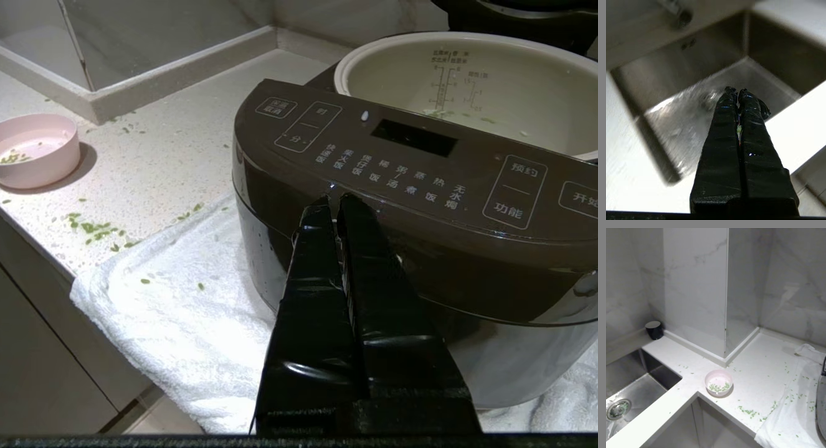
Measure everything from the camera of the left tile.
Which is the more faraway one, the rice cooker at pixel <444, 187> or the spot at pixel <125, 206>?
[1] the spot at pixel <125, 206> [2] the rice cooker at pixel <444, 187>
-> 1
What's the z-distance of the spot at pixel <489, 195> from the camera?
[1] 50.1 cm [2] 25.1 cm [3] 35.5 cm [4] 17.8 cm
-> 4
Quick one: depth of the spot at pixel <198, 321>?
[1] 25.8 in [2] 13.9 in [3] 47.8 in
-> 2
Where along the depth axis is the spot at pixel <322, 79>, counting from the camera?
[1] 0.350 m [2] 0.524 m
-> 1
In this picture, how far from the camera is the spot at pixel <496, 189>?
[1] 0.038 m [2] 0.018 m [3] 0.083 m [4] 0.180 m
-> 4
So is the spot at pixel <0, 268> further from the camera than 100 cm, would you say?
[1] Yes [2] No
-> 2
